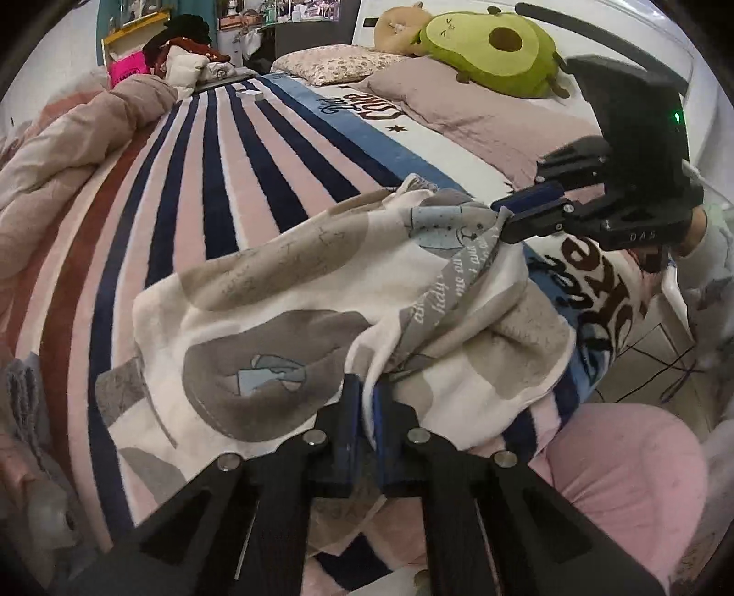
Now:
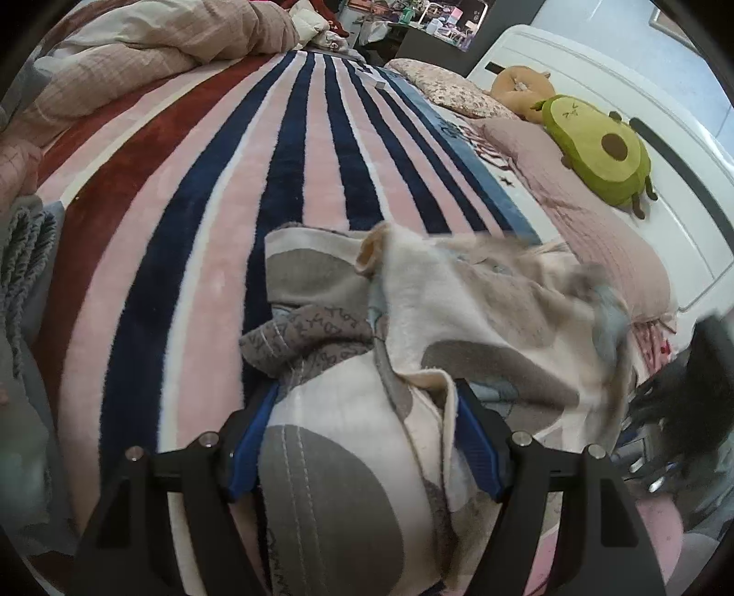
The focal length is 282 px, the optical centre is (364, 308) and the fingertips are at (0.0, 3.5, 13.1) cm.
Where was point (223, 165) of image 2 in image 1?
[119, 268]
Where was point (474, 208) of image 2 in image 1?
[346, 179]
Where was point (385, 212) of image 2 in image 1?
[239, 241]
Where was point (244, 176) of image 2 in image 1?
[133, 270]
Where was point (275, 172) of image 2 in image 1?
[154, 253]
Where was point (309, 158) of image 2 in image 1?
[179, 223]
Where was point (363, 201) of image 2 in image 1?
[223, 239]
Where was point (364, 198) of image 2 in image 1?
[224, 235]
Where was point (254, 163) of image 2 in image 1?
[140, 253]
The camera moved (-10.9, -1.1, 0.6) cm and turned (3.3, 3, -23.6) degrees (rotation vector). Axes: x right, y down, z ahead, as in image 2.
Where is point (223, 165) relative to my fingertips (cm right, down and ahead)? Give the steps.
Same point in image 1: (119, 268)
Lens distortion: too large to triangulate
Estimated depth ≈ 19.2 cm
Right of the camera ≈ -11.8 cm
Down from the camera ≈ -12.0 cm
Offset = (right, down, depth) − fingertips = (-11.8, -12.0, 19.2) − (0.0, 3.5, 13.1) = (-11.8, -15.5, 6.1) cm
Between the fingers? no
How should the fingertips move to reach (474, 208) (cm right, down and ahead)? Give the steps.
Same point in image 1: (346, 179)
Lens distortion: too large to triangulate
Estimated depth ≈ 30.0 cm
Right of the camera ≈ 13.0 cm
Down from the camera ≈ -11.8 cm
Offset = (right, down, depth) − fingertips = (13.0, -11.8, 30.0) − (0.0, 3.5, 13.1) = (13.0, -15.3, 16.9) cm
Between the fingers? no
